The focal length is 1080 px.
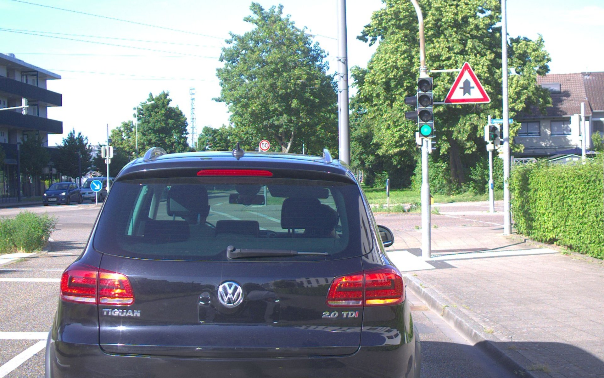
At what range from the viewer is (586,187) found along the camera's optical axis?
58.5 ft

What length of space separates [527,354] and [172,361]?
4.83 meters

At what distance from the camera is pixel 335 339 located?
188 inches

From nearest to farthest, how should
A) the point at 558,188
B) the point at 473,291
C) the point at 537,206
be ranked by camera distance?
the point at 473,291 → the point at 558,188 → the point at 537,206

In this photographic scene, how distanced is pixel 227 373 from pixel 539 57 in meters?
47.7

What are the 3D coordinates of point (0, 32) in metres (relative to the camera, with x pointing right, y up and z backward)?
(-5.40, 2.73, -19.44)

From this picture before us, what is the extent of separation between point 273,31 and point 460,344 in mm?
59722

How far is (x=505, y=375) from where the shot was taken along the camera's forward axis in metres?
8.61

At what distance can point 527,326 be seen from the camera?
34.2ft

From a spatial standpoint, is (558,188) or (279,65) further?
(279,65)

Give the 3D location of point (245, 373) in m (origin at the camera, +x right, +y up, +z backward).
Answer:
(-0.25, -0.84, -4.83)

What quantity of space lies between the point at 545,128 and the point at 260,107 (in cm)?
1914

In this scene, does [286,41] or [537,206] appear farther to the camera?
[286,41]

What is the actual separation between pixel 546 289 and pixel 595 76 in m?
65.6

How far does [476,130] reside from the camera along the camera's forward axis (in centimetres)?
4902

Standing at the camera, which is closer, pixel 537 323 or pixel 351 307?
pixel 351 307

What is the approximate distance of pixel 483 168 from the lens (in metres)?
50.4

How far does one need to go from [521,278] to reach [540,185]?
658 cm

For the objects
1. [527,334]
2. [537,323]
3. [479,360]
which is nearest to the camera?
[479,360]

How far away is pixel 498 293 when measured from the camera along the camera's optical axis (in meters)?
13.3

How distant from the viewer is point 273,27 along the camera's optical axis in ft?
218

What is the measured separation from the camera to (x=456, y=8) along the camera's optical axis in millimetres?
49102

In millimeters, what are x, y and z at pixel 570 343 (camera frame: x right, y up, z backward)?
(2316, -1344, -9216)
